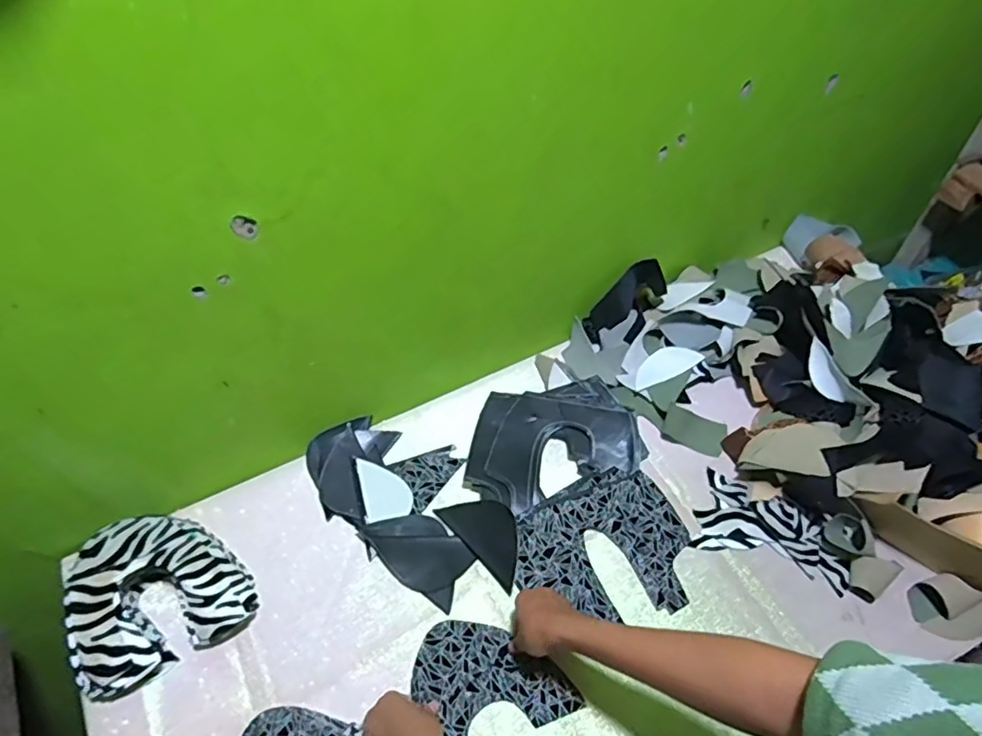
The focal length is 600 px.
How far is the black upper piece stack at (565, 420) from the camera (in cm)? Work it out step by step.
Endpoints: (464, 481), (635, 416)
Real size: about 23.5 cm
Size in pixels = sqrt((635 - 464)^2 + (481 - 416)^2) = 183 px
Depth = focal length * real size / size in pixels = 600 * 23.5 / 183 = 77.0 cm
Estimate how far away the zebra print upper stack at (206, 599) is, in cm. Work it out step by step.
Endpoints: (69, 664), (246, 567)
Real size: about 22.0 cm
Size in pixels = sqrt((246 - 69)^2 + (664 - 567)^2) = 202 px
Depth = focal length * real size / size in pixels = 600 * 22.0 / 202 = 65.3 cm
